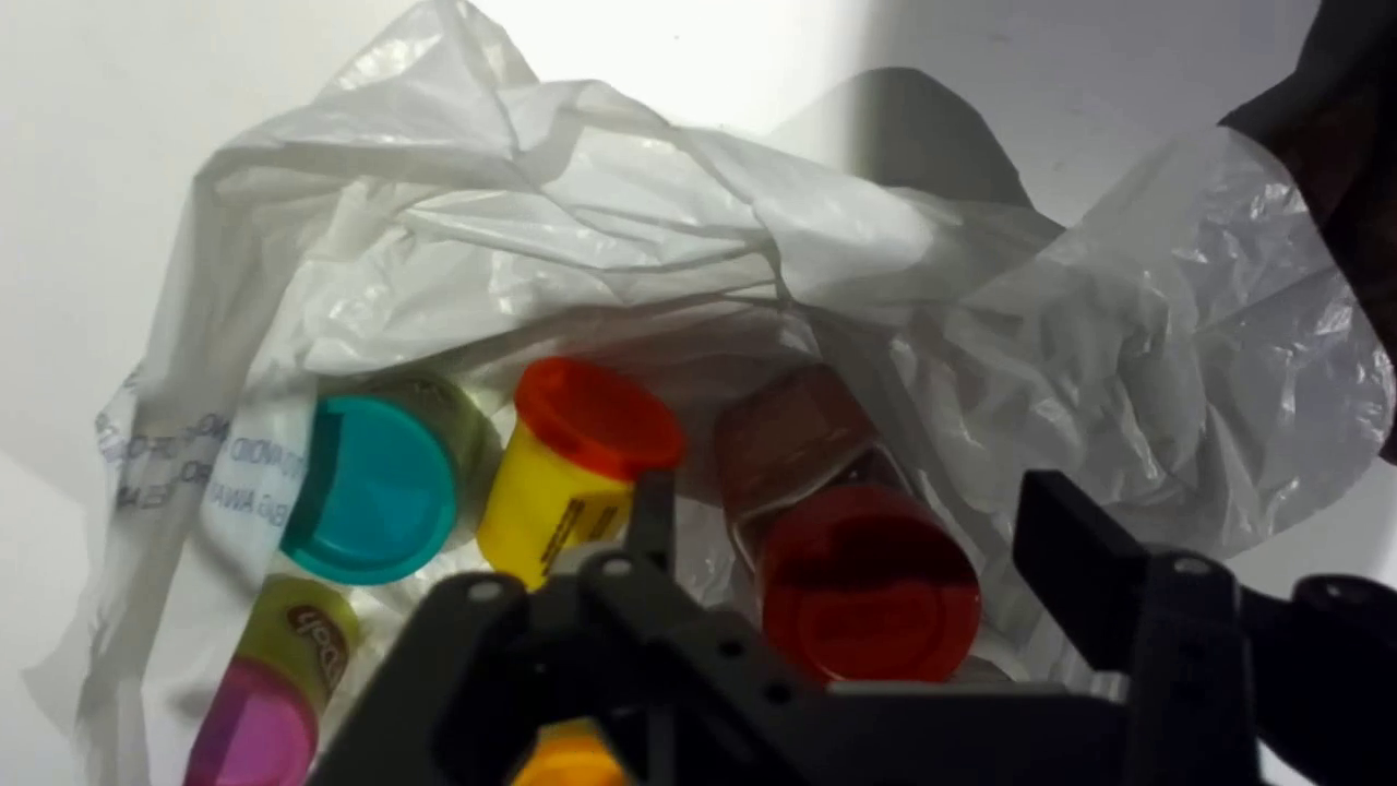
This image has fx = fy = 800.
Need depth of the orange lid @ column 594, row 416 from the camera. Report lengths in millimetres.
~220 millimetres
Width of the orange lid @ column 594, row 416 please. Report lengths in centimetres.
~4.9 centimetres
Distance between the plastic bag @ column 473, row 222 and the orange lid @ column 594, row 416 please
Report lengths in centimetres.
~6.5 centimetres
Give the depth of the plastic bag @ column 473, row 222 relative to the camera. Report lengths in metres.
~0.177 metres
